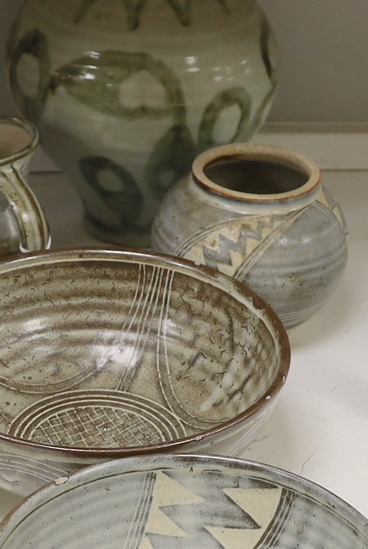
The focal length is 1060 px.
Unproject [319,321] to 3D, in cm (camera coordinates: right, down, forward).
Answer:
(16, 6, 128)

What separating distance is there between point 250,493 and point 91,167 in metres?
0.58

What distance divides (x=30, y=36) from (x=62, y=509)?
0.67 m

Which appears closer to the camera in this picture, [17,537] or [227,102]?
[17,537]

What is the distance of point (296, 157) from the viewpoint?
1.22 m

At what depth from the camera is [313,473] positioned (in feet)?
3.32

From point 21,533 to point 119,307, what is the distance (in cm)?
39

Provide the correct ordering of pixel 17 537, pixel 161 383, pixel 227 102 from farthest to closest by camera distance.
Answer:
1. pixel 227 102
2. pixel 161 383
3. pixel 17 537

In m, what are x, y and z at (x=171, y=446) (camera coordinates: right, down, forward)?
(-0.01, 0.14, 0.82)

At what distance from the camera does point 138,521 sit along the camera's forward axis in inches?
32.5

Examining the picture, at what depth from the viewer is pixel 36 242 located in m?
1.17

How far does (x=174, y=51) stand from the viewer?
1.23 m

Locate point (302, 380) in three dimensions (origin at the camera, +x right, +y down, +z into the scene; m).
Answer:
(0.13, 0.12, 1.17)

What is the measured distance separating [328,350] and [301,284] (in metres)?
0.12

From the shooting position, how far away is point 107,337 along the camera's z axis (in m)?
1.11

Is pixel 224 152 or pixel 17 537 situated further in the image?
pixel 224 152

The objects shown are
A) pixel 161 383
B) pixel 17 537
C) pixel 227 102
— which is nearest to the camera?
pixel 17 537

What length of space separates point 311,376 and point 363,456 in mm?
151

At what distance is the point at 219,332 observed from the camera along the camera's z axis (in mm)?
1063

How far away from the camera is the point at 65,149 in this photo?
1276 millimetres

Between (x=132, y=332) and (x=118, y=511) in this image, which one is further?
(x=132, y=332)

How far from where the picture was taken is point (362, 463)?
3.38 feet

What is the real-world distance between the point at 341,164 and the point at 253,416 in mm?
860
